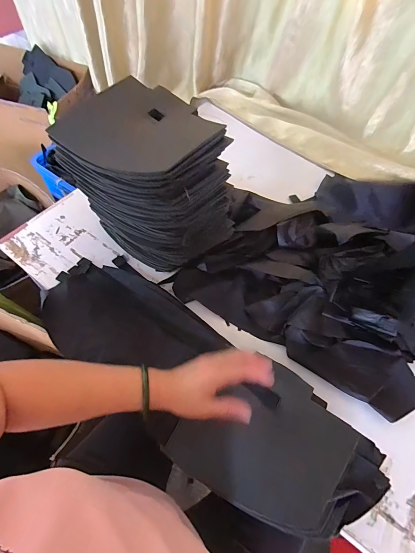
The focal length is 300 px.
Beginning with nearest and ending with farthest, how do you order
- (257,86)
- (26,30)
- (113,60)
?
(257,86)
(113,60)
(26,30)

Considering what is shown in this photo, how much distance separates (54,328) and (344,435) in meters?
0.453

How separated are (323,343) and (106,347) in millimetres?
373

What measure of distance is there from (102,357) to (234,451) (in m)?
0.244

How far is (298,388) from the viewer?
1.509 ft

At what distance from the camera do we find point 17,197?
3.602ft

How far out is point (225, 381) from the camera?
38.1cm

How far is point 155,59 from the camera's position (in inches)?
40.01

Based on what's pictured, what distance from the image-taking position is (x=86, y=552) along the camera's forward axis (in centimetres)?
21.8

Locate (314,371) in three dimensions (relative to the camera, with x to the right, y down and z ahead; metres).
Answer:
(0.189, 0.167, 0.520)

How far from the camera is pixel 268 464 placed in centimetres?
42.1

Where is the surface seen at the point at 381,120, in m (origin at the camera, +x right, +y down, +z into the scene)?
(0.473, -0.425, 0.803)

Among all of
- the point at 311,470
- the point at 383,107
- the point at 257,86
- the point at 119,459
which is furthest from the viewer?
the point at 257,86

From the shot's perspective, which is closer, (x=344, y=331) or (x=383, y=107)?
(x=344, y=331)

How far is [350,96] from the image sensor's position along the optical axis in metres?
0.805

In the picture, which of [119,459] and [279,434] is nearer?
[279,434]

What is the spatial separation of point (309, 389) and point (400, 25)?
0.808 metres

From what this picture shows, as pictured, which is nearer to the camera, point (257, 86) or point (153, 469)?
point (153, 469)

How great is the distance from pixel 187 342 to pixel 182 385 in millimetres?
145

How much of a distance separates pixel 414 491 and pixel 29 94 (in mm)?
1938

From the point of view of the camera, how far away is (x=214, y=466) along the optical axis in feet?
1.396

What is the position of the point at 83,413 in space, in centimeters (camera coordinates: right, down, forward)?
(-15.3, 17.0, 36.5)

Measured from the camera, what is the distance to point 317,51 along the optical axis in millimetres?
774
